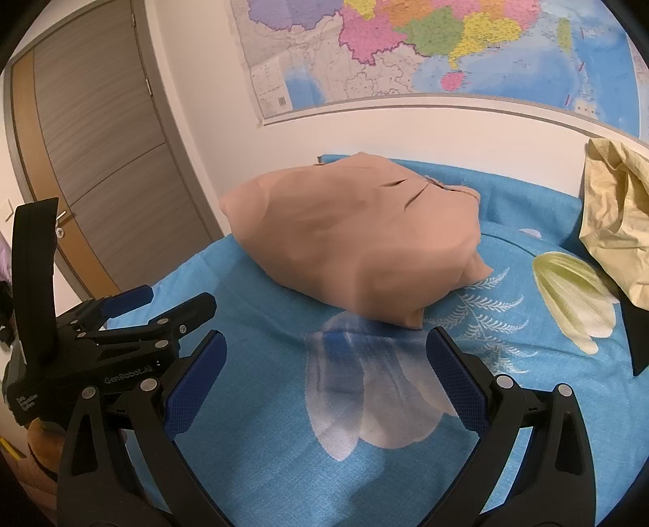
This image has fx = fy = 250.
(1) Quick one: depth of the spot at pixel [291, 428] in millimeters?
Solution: 150
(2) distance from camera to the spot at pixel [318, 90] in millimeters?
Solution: 367
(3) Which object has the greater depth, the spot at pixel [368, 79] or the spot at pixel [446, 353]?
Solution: spot at pixel [368, 79]
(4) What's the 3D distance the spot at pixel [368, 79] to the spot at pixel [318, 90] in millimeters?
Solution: 114
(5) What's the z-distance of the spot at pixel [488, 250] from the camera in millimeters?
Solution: 236
